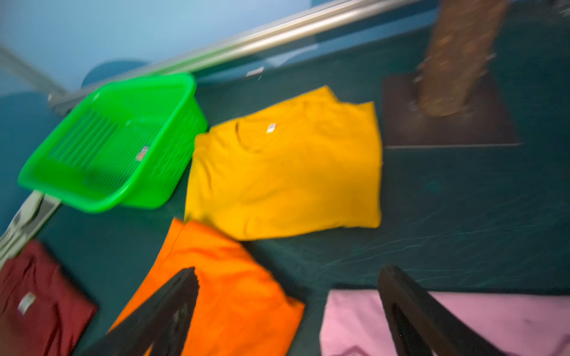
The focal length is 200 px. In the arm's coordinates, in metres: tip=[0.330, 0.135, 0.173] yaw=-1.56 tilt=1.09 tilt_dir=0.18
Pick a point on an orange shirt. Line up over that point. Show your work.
Orange shirt: at (222, 277)
Spot straight below the gripper: (329, 306)
Error right in the image ~ -0.131 m
Error up in the image ~ 0.029 m
Image right, in the arm's axes = (cos(yaw), sin(yaw)) = (cos(-1.56), sin(-1.56)) = (0.011, -1.000)
Image up, in the arm's axes = (-sin(yaw), cos(yaw)) = (1.000, 0.011)
Move = error right * image right + error up * image up = -0.131 * (0.011, -1.000) + 0.029 * (1.000, 0.011) = (0.028, 0.131) m
Target = tip + move = (0.330, 0.135) + (0.028, 0.131) = (0.358, 0.266) m
Distance to move = sqrt(0.028**2 + 0.131**2) = 0.134 m
Already lined up (within 0.02 m)? 0.134 >= 0.02, so no
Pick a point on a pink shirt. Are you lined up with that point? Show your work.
Pink shirt: at (354, 320)
Spot straight below the gripper: (329, 306)
Error right in the image ~ 0.025 m
Error up in the image ~ -0.011 m
Image right, in the arm's axes = (cos(yaw), sin(yaw)) = (cos(-1.56), sin(-1.56)) = (0.011, -1.000)
Image up, in the arm's axes = (-sin(yaw), cos(yaw)) = (1.000, 0.011)
Move = error right * image right + error up * image up = 0.025 * (0.011, -1.000) + (-0.011) * (1.000, 0.011) = (-0.011, -0.025) m
Target = tip + move = (0.330, 0.135) + (-0.011, -0.025) = (0.319, 0.110) m
Distance to move = sqrt((-0.011)**2 + (-0.025)**2) = 0.027 m
Lined up (within 0.02 m)? 0.027 >= 0.02, so no
